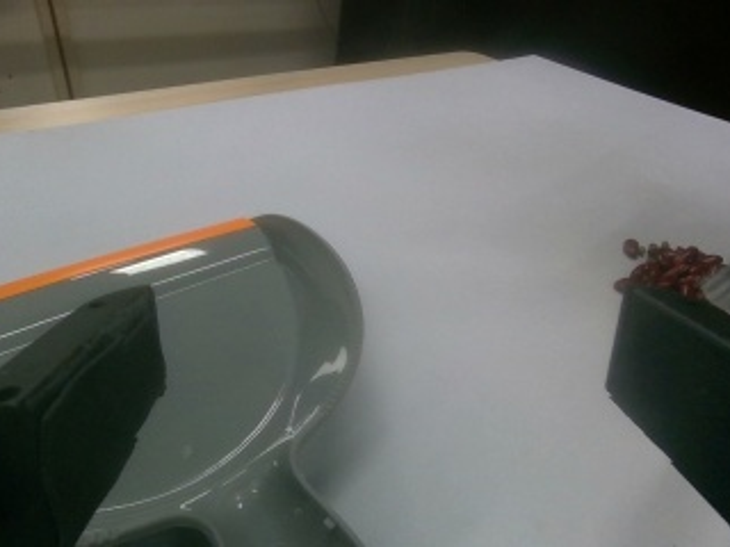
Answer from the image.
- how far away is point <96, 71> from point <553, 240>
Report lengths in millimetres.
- 1379 millimetres
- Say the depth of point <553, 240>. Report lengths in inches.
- 11.8 inches
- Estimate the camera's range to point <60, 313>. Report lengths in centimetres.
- 19.4 centimetres
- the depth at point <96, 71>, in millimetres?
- 1270 millimetres
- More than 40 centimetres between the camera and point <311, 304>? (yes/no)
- No
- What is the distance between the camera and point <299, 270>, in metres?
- 0.238 metres
